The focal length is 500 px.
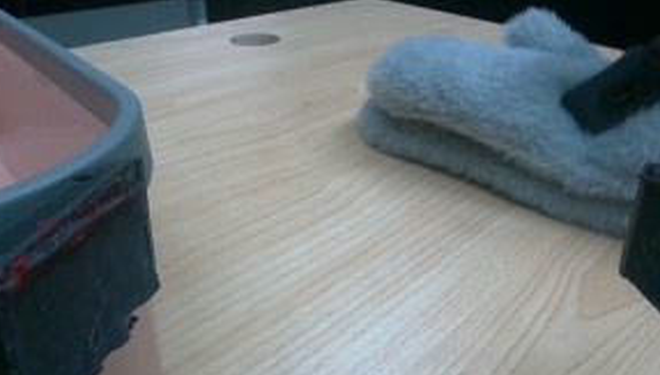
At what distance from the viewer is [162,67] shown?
1.375ft

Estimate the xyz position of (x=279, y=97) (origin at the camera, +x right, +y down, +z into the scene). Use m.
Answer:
(-0.037, -0.066, 0.362)

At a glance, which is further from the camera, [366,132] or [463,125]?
[366,132]

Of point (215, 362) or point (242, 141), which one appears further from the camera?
point (242, 141)

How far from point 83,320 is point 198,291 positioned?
12.6cm

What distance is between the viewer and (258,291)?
0.192 meters

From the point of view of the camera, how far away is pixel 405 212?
0.779ft

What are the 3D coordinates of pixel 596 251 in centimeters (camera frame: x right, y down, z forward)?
(11.4, 2.7, 21.2)

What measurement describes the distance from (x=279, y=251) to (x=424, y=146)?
0.345 ft

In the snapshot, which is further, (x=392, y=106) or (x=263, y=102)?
(x=263, y=102)

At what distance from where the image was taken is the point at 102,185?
7.4 cm

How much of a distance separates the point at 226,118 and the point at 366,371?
214 mm

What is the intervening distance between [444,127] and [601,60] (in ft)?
0.264

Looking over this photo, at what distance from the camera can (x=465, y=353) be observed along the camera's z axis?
16.6 cm

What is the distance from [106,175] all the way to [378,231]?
0.521 ft

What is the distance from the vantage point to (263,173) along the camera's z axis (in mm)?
268

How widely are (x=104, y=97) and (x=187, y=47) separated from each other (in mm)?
377

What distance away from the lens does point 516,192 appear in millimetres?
242

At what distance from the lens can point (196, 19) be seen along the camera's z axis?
3.804ft

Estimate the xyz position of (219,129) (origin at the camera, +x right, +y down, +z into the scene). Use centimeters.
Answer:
(-7.0, -3.7, 31.5)

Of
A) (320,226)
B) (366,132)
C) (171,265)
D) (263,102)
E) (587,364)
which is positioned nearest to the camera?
(587,364)

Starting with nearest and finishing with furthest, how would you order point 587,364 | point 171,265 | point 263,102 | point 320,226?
point 587,364 → point 171,265 → point 320,226 → point 263,102

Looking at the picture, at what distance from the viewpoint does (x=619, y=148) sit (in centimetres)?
20.6
